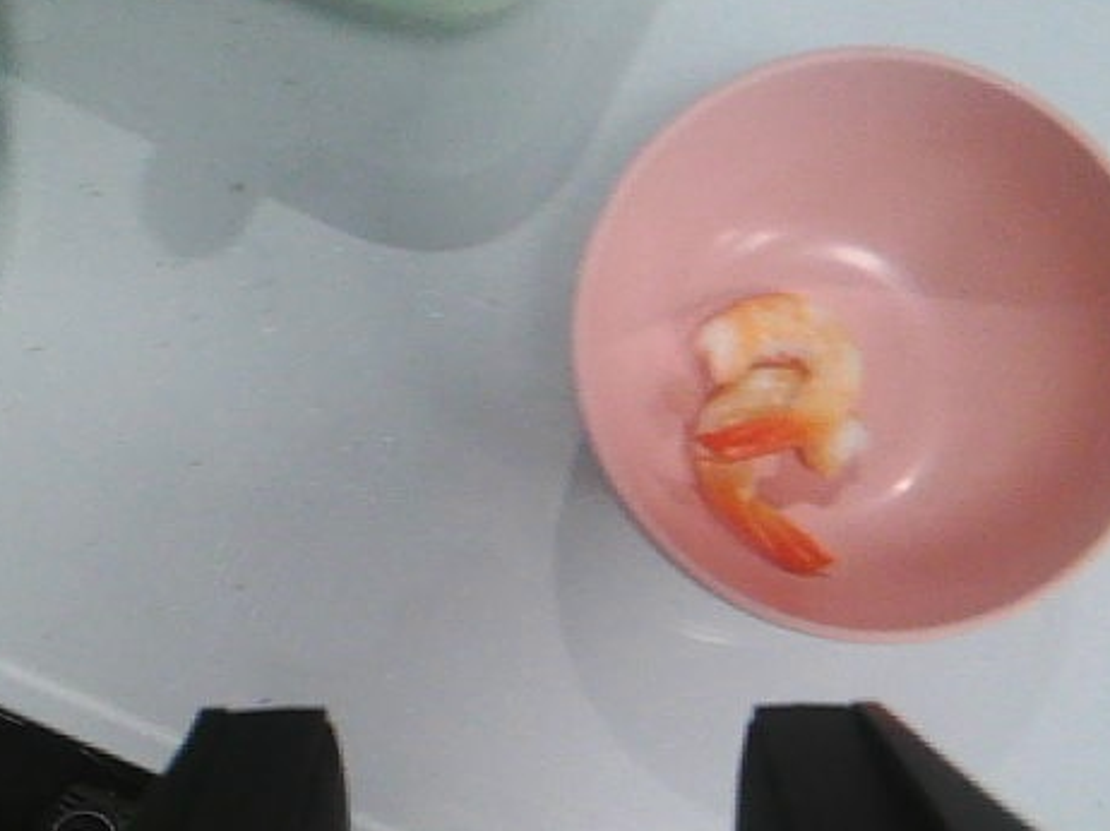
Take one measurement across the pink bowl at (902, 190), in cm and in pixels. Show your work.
True size ≈ 13.3 cm
Opposite edges: (875, 51), (875, 637)
Size in the image = 637 − 51 = 586 px
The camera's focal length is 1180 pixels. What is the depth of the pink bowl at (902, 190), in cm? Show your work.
Depth = focal length × true size ÷ size in the image = 1180 × 13.3 ÷ 586 = 26.8 cm
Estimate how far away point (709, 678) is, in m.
0.306
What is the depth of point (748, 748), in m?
0.109
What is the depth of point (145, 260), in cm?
31.6
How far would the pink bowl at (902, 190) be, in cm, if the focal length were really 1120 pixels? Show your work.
Depth = focal length × true size ÷ size in the image = 1120 × 13.3 ÷ 586 = 25.4 cm
